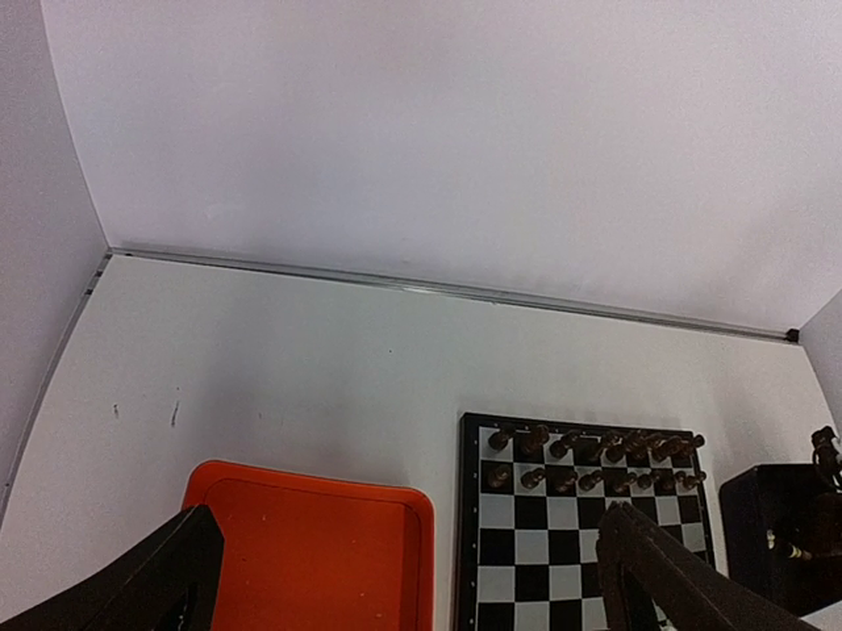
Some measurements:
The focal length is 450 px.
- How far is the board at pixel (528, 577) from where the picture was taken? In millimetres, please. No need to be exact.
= 319
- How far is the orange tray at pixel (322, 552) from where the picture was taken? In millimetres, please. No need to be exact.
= 321
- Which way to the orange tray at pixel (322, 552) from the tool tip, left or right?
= left
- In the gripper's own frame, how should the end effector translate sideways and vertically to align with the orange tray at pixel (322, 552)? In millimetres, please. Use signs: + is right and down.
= -69, 228
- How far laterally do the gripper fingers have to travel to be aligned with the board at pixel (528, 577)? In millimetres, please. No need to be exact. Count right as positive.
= 100
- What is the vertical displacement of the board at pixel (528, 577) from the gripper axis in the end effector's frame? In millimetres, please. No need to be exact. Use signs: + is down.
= 252
